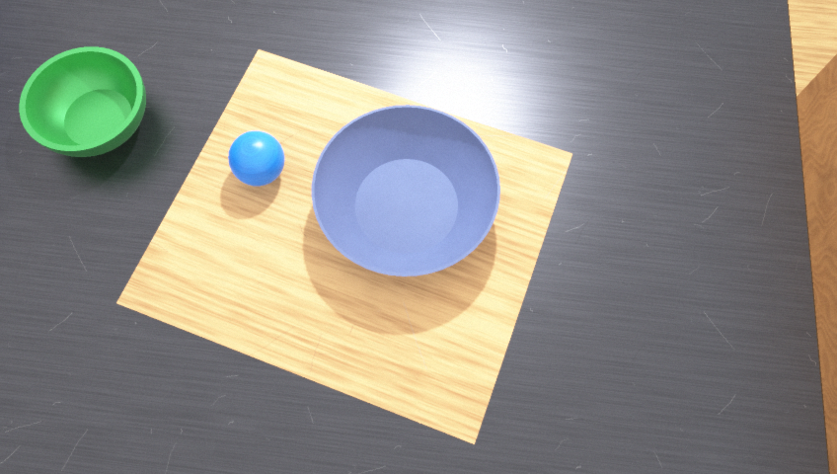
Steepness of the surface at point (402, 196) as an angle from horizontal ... 0°
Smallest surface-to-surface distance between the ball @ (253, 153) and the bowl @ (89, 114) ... 73 mm
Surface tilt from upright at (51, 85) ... 24°
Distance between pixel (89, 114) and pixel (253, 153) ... 153 mm
